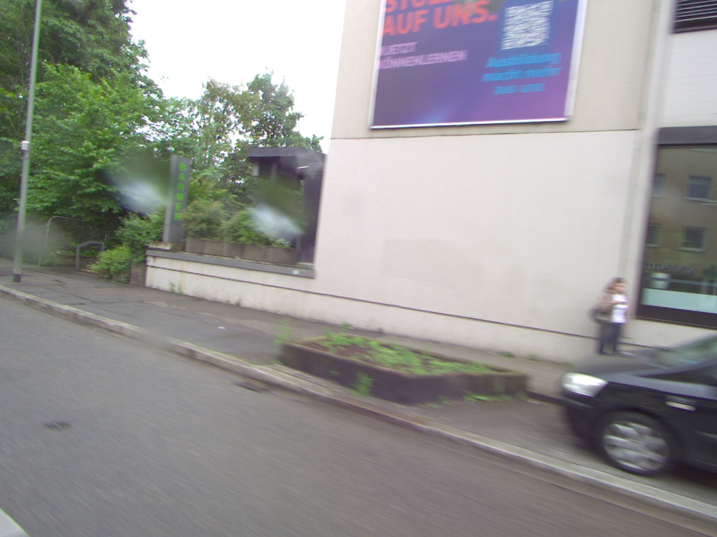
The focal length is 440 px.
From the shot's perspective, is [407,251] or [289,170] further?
[289,170]

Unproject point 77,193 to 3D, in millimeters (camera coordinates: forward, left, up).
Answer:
(15946, 9814, 2533)

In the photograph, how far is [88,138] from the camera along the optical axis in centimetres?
1649

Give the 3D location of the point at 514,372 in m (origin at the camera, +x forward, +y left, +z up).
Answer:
(6.92, -2.49, -1.60)

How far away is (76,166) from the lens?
1641 centimetres

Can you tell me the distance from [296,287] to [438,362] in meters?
5.06

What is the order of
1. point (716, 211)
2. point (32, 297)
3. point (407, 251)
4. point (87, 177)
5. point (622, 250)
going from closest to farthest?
1. point (622, 250)
2. point (407, 251)
3. point (32, 297)
4. point (716, 211)
5. point (87, 177)

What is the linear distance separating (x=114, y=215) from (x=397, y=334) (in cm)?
1429

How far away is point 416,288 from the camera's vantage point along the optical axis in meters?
9.16

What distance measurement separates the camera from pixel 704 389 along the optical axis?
141 inches

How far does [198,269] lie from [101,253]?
26.1 ft

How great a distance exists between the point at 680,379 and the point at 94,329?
28.0ft

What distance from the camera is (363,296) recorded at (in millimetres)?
9746

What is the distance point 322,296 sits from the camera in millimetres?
10278

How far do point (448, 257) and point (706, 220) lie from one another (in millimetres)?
8241

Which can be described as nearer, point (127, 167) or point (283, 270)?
point (283, 270)

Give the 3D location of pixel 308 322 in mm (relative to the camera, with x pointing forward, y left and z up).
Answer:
(10212, 1140, -1215)

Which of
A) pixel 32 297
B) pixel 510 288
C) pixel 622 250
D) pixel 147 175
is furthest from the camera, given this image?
pixel 147 175

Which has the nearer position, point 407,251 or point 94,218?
point 407,251

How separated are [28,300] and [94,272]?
4.78 m

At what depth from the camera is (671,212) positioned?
12110 mm

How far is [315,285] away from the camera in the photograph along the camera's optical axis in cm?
1038

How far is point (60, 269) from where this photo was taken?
16.4 metres
